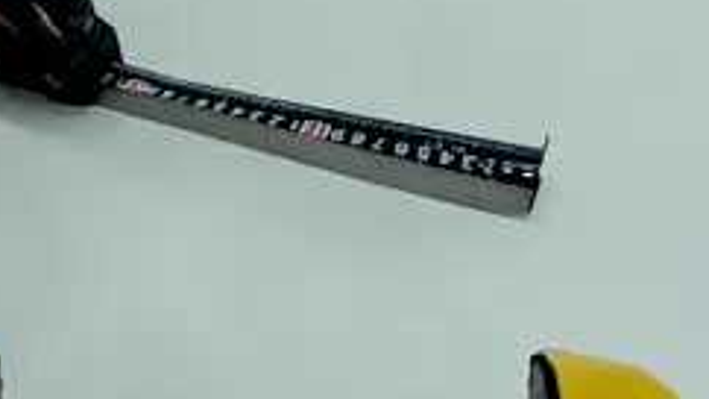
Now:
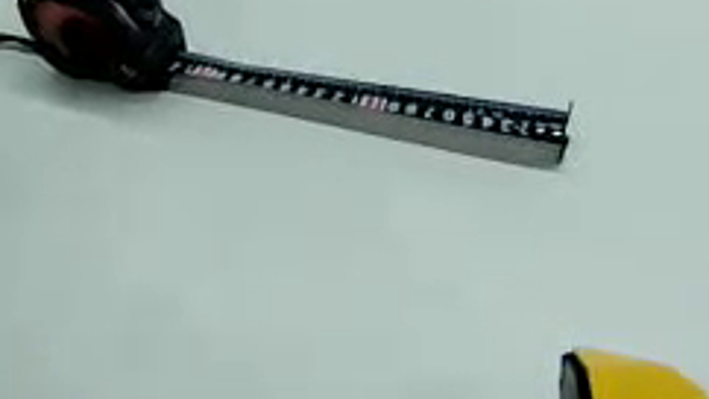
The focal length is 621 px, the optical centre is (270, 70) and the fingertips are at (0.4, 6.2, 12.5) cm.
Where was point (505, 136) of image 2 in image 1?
[468, 175]
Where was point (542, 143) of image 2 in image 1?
[510, 187]
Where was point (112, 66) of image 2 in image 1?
[39, 74]
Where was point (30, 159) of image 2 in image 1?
out of view
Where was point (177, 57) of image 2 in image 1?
[109, 68]
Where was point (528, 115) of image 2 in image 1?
[495, 152]
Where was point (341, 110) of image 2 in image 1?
[285, 137]
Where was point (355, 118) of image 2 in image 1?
[298, 147]
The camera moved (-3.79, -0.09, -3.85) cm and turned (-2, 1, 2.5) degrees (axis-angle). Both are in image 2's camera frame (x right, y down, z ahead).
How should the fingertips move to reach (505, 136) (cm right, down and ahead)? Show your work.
Same point in image 1: (468, 175)
Lens distortion: too large to triangulate
Depth ≈ 28.9 cm
Right of the camera ≈ 11.6 cm
Down from the camera ≈ 3.2 cm
Offset = (right, down, depth) - fingertips = (11.6, 3.2, 28.9) - (0.4, 6.2, 12.5) = (11.2, -3.0, 16.4) cm
Between the fingers? no
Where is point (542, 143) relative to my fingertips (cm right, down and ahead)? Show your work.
Same point in image 1: (510, 187)
Lens distortion: too large to triangulate
Depth ≈ 28.2 cm
Right of the camera ≈ 13.3 cm
Down from the camera ≈ 3.6 cm
Offset = (right, down, depth) - fingertips = (13.3, 3.6, 28.2) - (0.4, 6.2, 12.5) = (12.9, -2.6, 15.7) cm
Between the fingers? no
